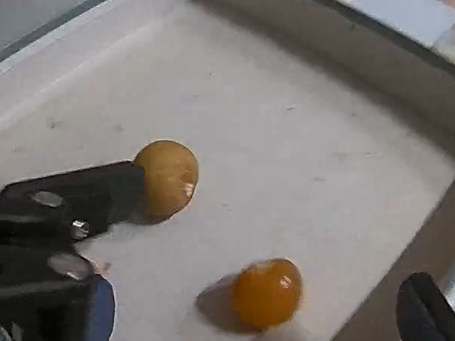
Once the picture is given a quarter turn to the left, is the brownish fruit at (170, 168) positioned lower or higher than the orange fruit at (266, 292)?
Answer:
Lower
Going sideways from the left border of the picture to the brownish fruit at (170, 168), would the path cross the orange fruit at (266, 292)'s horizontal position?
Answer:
No
